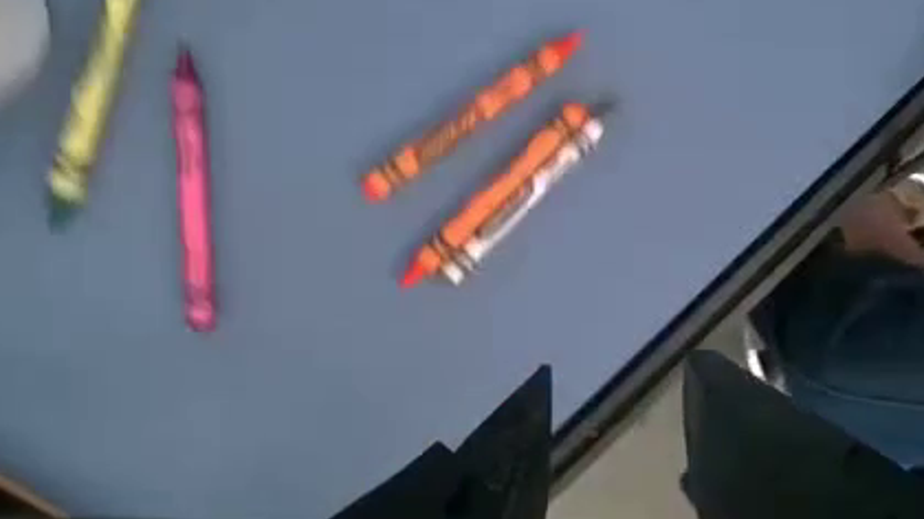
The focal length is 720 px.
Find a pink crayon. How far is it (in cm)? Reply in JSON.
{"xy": [188, 97], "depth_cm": 21.8}
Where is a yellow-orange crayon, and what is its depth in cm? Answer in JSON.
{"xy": [392, 174], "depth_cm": 24.3}
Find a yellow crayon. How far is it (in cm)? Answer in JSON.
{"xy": [80, 139], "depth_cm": 21.2}
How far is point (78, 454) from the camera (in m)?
0.247
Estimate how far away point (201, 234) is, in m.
0.231
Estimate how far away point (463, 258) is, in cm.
25.9
